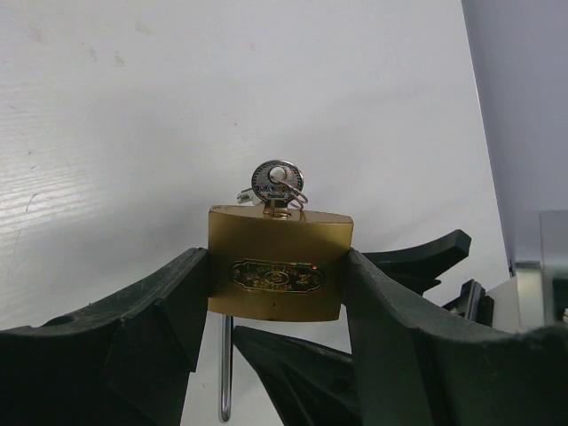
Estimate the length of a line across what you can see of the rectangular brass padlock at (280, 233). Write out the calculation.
Actual span ≈ 6.4 cm
Opposite edges: (280, 161), (280, 320)
Apparent span = 320 - 161 = 159 px
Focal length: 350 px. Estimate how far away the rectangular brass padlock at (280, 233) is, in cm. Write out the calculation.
Depth = focal length × actual span / apparent span = 350 × 6.4 / 159 = 14.1 cm
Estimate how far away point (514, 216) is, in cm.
57.4
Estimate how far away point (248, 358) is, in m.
0.201
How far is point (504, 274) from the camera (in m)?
0.511
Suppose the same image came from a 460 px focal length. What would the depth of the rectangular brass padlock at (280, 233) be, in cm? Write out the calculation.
Depth = focal length × actual span / apparent span = 460 × 6.4 / 159 = 18.5 cm
